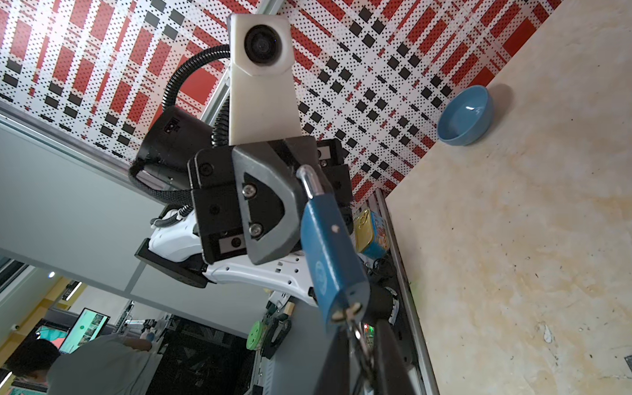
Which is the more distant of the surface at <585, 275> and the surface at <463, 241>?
the surface at <463, 241>

